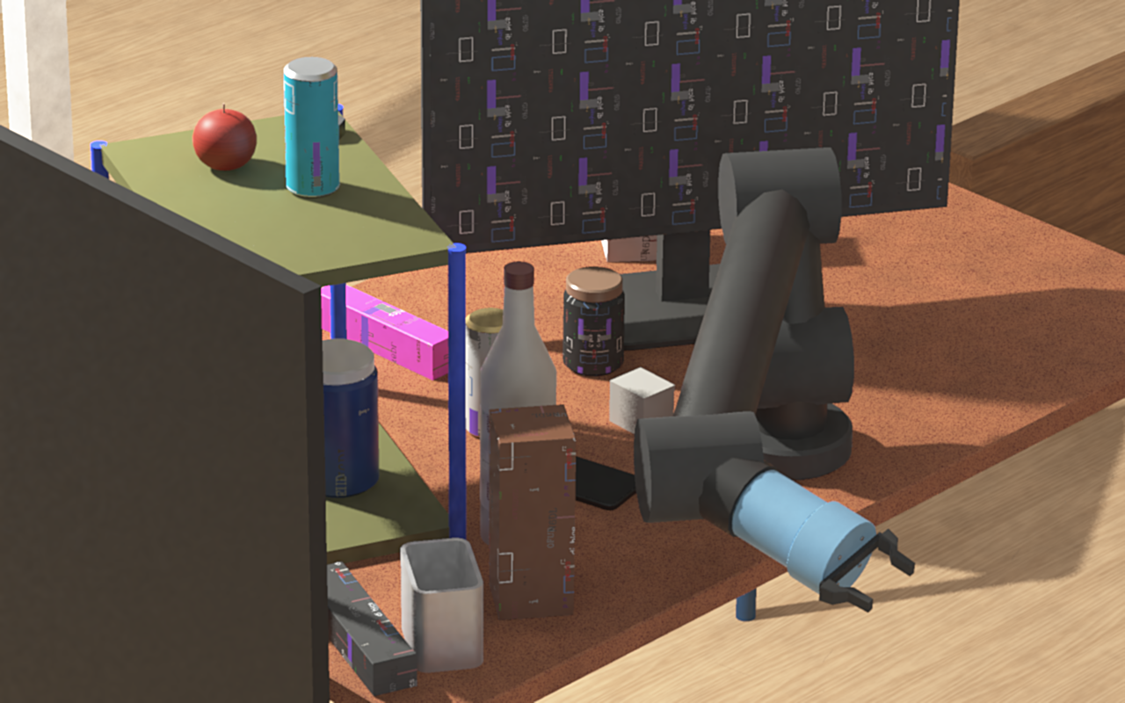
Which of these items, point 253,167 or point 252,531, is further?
point 253,167

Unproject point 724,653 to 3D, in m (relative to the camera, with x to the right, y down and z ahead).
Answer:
(0.220, 0.409, 5.467)

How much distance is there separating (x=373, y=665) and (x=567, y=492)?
25.7 centimetres

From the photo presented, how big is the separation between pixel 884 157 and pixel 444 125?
1.669 ft

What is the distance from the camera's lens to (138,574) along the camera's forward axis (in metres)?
3.761

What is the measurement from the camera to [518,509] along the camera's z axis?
152.82 inches

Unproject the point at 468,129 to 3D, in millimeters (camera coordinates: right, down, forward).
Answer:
(-102, -240, 4357)

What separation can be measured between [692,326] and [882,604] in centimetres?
121.3

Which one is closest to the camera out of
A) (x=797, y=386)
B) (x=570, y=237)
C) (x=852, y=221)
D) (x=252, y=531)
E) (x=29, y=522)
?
(x=252, y=531)

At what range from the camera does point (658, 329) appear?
4465 millimetres

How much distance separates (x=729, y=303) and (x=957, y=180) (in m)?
1.915

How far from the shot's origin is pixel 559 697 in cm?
536.6

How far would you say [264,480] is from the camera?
3558 millimetres

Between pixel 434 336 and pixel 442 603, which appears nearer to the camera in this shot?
pixel 442 603

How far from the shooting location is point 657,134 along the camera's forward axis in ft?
14.481

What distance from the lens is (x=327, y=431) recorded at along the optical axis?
407.0 centimetres

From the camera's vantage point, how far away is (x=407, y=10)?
7421mm
